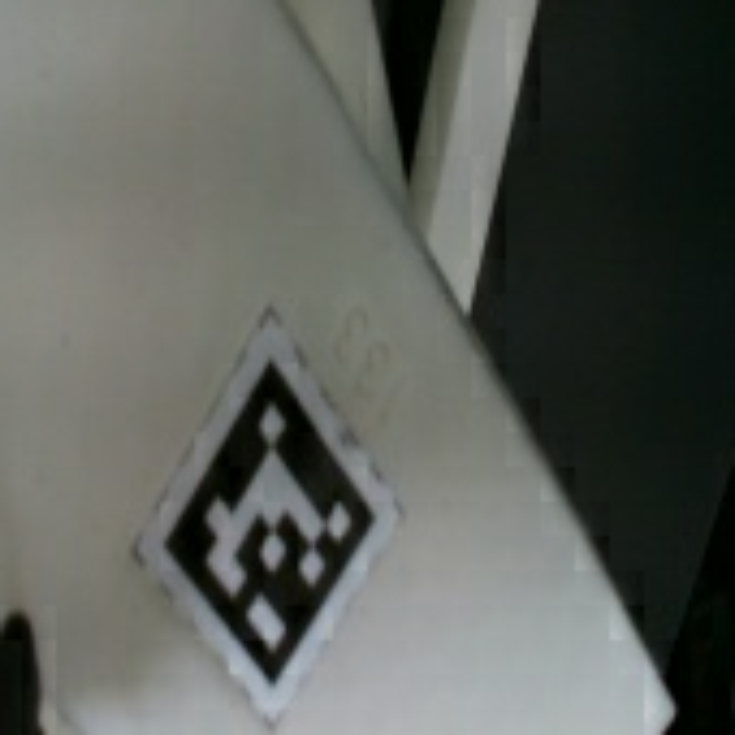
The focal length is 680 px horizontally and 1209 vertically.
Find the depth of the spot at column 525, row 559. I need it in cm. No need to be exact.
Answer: 10 cm
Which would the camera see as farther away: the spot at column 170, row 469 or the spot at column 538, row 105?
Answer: the spot at column 538, row 105
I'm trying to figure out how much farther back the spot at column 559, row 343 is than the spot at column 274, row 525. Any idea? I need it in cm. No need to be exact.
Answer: 20 cm
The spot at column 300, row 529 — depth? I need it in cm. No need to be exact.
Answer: 9 cm
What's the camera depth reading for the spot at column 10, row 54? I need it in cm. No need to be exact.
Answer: 7 cm
